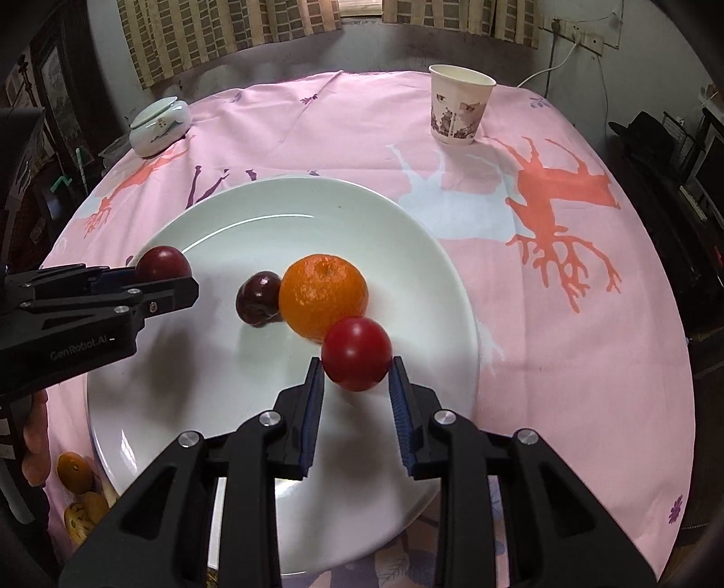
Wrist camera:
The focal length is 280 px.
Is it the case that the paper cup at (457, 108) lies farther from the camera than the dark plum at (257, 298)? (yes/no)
yes
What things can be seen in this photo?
Two black grippers, a large white plate, an orange citrus fruit, some dark red round fruits, a paper cup, a small lidded pot, a patterned tablecloth and curtains are in view.
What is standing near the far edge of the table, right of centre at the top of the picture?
A paper cup
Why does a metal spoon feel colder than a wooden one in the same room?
Metal conducts heat away from your hand faster than wood does.
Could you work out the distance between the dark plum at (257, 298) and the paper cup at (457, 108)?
Around 10.2 inches.
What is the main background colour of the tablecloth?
Pink
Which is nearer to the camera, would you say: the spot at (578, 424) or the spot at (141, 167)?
the spot at (578, 424)
